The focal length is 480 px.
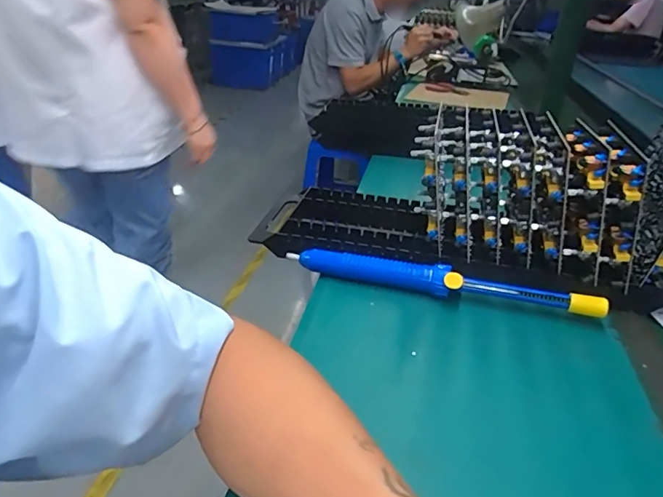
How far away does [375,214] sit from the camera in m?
0.60

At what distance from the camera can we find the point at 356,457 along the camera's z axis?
260 mm

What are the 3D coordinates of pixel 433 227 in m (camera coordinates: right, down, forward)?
(0.110, -0.023, 0.512)

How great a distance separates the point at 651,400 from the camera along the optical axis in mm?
386

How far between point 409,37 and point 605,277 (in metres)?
1.38

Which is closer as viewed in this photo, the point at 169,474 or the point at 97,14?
the point at 97,14

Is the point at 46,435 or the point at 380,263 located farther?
the point at 380,263

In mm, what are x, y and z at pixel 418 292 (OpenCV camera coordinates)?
(91, 45, 499)

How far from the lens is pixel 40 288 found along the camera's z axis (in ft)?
0.82

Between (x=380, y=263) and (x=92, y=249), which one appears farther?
(x=380, y=263)

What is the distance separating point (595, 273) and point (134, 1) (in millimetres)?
895

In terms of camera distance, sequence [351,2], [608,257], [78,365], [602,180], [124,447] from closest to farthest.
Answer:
1. [78,365]
2. [124,447]
3. [602,180]
4. [608,257]
5. [351,2]

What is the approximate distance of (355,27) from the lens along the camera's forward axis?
61.90 inches

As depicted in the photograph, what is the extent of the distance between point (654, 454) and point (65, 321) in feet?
1.30

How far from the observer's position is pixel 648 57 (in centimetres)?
225.4

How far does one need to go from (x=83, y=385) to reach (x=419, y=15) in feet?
7.52

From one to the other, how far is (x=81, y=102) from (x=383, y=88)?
0.99 m

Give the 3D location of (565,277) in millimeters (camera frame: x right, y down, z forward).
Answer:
(233, 29, 471)

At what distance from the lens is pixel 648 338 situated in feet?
1.50

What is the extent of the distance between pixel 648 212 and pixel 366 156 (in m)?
1.32

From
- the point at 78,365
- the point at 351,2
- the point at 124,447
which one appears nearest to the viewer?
the point at 78,365

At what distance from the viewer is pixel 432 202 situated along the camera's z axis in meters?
0.50

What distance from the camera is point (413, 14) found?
2197mm
